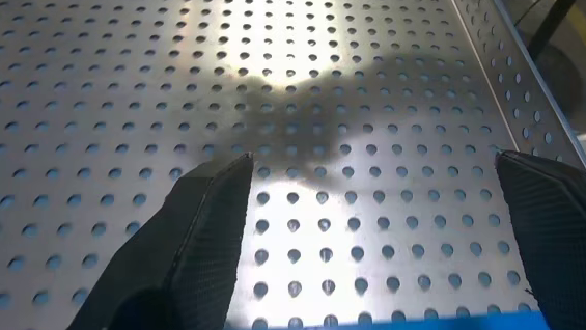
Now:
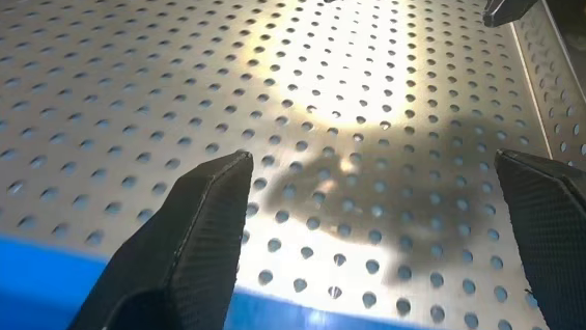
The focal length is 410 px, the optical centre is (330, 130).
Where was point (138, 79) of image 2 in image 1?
[77, 114]
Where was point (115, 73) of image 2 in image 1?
[50, 112]
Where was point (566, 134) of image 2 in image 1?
[510, 81]
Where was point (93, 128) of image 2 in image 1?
[44, 178]
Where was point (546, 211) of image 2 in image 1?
on the gripper
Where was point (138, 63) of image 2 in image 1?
[72, 96]
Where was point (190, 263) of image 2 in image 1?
on the gripper
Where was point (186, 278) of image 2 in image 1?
on the gripper
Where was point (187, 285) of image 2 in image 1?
on the gripper
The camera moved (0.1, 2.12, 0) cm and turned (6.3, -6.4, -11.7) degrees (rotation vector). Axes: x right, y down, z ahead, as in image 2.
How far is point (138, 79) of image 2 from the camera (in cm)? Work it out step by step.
In image 1: (77, 114)
Lens distortion: small
Without the rotation = (77, 114) rotated by (-6.3, 6.4, 11.7) degrees = (140, 115)
Parallax in y = 115 - 79 = 36 px
Pixels from centre = 115 - 130 = -15 px
Depth = (focal length · move down - pixels from centre · move ahead) / parallax = (410 · 2.12 - (-15) · 0) / 36 = (869.2 - 0) / 36 = 869.2 / 36 = 24.1 cm
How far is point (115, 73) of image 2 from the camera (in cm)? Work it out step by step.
In image 1: (50, 112)
Lens distortion: small
Without the rotation = (50, 112) rotated by (-6.3, 6.4, 11.7) degrees = (118, 108)
Parallax in y = 108 - 73 = 35 px
Pixels from centre = 108 - 130 = -22 px
Depth = (focal length · move down - pixels from centre · move ahead) / parallax = (410 · 2.12 - (-22) · 0) / 35 = (869.2 - 0) / 35 = 869.2 / 35 = 24.8 cm
